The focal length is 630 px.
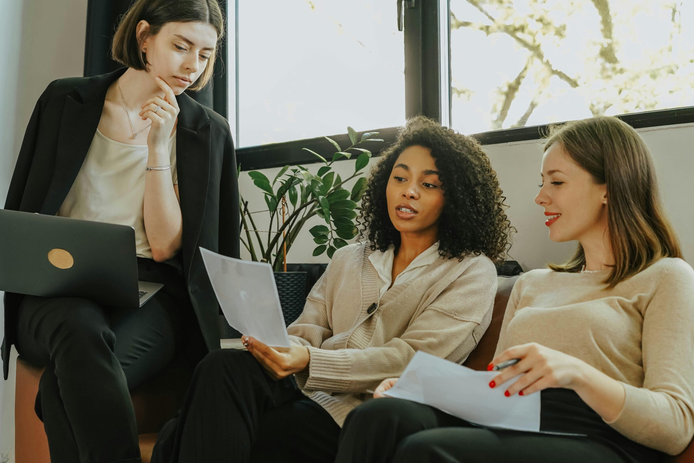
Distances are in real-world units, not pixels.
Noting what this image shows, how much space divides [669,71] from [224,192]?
1245 millimetres

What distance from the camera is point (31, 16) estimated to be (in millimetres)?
2718

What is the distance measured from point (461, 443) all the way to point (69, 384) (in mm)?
793

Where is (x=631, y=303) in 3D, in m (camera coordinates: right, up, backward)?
(0.50, -0.13, -1.11)

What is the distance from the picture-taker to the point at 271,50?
2.77 meters

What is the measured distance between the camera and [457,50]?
214 cm

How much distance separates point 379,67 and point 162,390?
4.65ft

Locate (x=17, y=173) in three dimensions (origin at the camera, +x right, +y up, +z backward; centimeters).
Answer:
(-85, 15, -162)

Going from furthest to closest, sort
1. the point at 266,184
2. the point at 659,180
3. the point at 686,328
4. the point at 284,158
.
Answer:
the point at 284,158 → the point at 266,184 → the point at 659,180 → the point at 686,328

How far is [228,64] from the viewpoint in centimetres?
281

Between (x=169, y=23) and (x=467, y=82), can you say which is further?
(x=467, y=82)

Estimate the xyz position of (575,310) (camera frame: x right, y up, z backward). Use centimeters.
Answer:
(41, -14, -113)

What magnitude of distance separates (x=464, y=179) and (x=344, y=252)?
36 cm

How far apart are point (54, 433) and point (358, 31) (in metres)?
1.79

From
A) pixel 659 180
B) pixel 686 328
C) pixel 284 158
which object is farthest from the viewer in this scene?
pixel 284 158

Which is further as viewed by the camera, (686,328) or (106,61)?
(106,61)

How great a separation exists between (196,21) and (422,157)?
2.32ft

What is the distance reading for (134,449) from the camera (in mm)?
1255

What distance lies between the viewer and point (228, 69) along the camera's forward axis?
9.22 feet

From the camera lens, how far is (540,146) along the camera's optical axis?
1716mm

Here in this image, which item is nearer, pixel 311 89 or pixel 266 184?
pixel 266 184

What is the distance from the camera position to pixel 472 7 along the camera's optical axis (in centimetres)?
212

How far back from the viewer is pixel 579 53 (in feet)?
6.10
